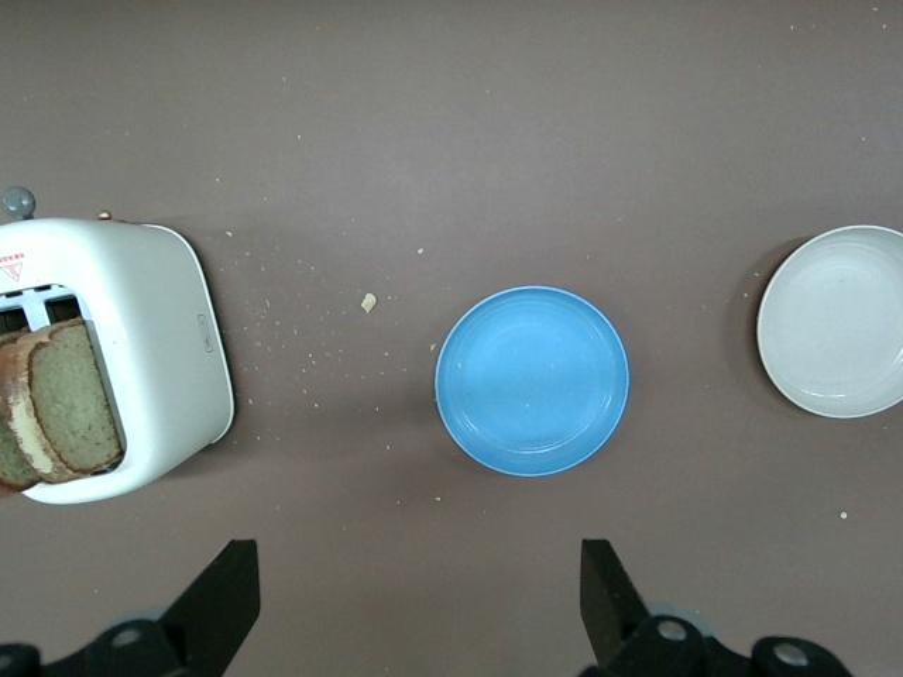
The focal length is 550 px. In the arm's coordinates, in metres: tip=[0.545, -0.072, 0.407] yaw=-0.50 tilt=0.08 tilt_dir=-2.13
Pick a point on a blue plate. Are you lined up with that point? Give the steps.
Blue plate: at (531, 370)
Going straight down, the gripper lands at: (447, 341)
Gap right in the image ≈ 0.087 m
Gap up in the image ≈ -0.034 m
Image right, in the arm's axes = (cos(yaw), sin(yaw)) = (cos(-0.50), sin(-0.50)) = (0.878, -0.479)
Image up, in the arm's axes = (-sin(yaw), cos(yaw)) = (0.479, 0.878)
Move = gap right × image right + gap up × image up = 0.087 × (0.878, -0.479) + (-0.034) × (0.479, 0.878) = (0.060, -0.072) m
Target = tip + move = (0.545, -0.072) + (0.060, -0.072) = (0.605, -0.144) m
Length of the move = √(0.060² + (-0.072)²) = 0.094 m
Lined up (within 0.02 m)? 0.094 ≥ 0.02, so no
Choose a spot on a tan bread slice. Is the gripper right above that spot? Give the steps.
Tan bread slice: at (51, 387)
Going straight down, the gripper lands at: (447, 341)
Gap right in the image ≈ -0.266 m
Gap up in the image ≈ 0.004 m
Image right, in the arm's axes = (cos(yaw), sin(yaw)) = (cos(-0.50), sin(-0.50)) = (0.878, -0.479)
Image up, in the arm's axes = (-sin(yaw), cos(yaw)) = (0.479, 0.878)
Move = gap right × image right + gap up × image up = -0.266 × (0.878, -0.479) + 0.004 × (0.479, 0.878) = (-0.232, 0.131) m
Target = tip + move = (0.545, -0.072) + (-0.232, 0.131) = (0.313, 0.059) m
Length of the move = √((-0.232)² + 0.131²) = 0.266 m
Lined up (within 0.02 m)? 0.266 ≥ 0.02, so no
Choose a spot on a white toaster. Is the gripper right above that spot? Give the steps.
White toaster: at (130, 275)
Going straight down, the gripper lands at: (447, 341)
Gap right in the image ≈ -0.245 m
Gap up in the image ≈ 0.076 m
Image right, in the arm's axes = (cos(yaw), sin(yaw)) = (cos(-0.50), sin(-0.50)) = (0.878, -0.479)
Image up, in the arm's axes = (-sin(yaw), cos(yaw)) = (0.479, 0.878)
Move = gap right × image right + gap up × image up = -0.245 × (0.878, -0.479) + 0.076 × (0.479, 0.878) = (-0.179, 0.184) m
Target = tip + move = (0.545, -0.072) + (-0.179, 0.184) = (0.366, 0.112) m
Length of the move = √((-0.179)² + 0.184²) = 0.257 m
Lined up (within 0.02 m)? 0.257 ≥ 0.02, so no
